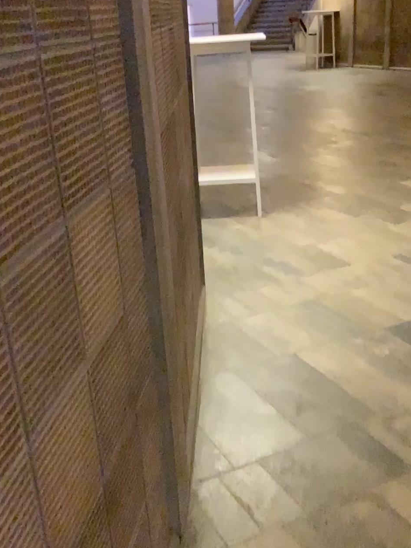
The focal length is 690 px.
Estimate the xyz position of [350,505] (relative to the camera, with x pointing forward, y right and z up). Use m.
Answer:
(2.00, 0.43, -0.68)

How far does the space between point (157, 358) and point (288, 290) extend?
1959 mm

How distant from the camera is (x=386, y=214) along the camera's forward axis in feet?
15.4

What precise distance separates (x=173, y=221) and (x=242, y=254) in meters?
1.45

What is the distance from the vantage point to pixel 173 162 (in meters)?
2.88

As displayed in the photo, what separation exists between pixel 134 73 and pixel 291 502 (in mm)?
1294

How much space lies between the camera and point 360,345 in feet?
9.73

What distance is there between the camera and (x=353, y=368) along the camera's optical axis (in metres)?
2.78

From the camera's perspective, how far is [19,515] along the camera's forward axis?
0.94 meters

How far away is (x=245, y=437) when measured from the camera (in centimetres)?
237

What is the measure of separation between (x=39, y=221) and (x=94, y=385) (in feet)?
1.22

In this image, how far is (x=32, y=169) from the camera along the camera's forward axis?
3.27ft

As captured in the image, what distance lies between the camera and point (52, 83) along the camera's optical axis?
3.53 ft

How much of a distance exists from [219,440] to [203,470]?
0.57 feet

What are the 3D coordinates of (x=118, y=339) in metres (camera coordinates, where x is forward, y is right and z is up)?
(1.42, -0.18, -0.13)

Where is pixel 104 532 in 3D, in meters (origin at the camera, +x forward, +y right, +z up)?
(1.31, -0.19, -0.49)

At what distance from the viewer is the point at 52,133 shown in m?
1.07
